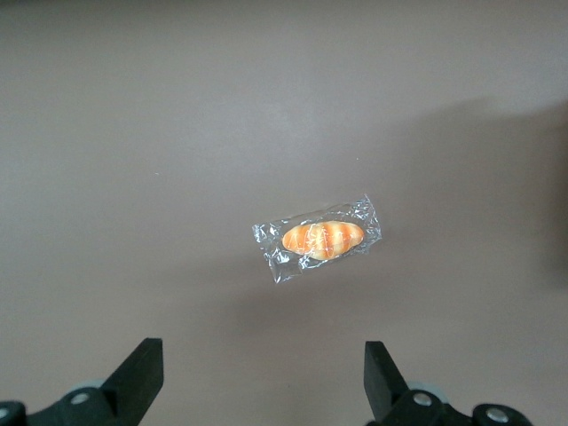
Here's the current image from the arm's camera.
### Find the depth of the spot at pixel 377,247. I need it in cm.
about 58.8 centimetres

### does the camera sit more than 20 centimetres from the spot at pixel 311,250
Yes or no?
yes

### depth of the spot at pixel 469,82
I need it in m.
about 0.562 metres

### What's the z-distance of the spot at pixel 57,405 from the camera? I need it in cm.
about 9.9 centimetres

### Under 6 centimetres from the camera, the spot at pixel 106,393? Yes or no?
no

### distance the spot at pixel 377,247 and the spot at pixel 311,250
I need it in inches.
about 4.6 inches

